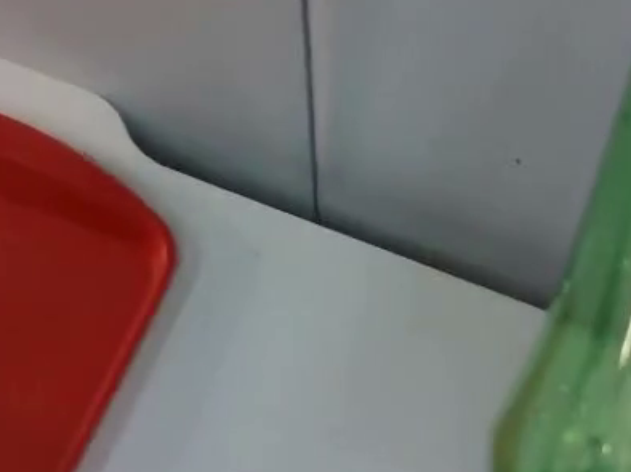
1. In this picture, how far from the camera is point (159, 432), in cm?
49.8 centimetres
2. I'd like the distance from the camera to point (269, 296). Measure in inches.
21.0 inches
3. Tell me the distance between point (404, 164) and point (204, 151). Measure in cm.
14.1 centimetres
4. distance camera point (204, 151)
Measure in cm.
59.8 centimetres
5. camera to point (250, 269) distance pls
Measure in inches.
21.3 inches
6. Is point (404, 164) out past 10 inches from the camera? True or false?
true
